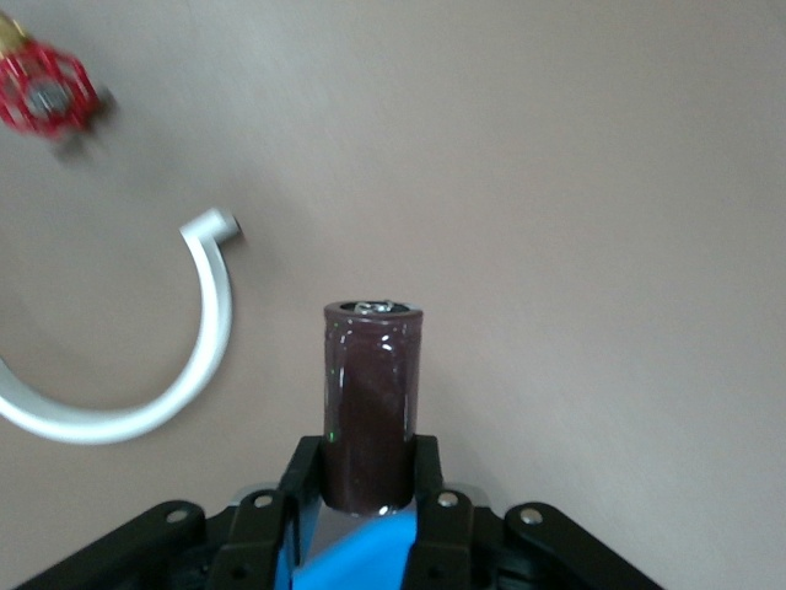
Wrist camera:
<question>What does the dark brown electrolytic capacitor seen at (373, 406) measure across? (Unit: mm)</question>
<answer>approx. 28 mm</answer>
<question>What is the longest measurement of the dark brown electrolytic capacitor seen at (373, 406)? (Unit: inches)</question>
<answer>approx. 2.6 in</answer>
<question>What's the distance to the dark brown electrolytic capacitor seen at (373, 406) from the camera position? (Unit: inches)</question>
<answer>approx. 5.4 in</answer>
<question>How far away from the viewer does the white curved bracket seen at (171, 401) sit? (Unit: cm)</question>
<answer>approx. 28.5 cm</answer>
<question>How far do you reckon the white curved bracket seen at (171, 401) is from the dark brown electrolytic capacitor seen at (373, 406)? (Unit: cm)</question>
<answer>approx. 19.8 cm</answer>
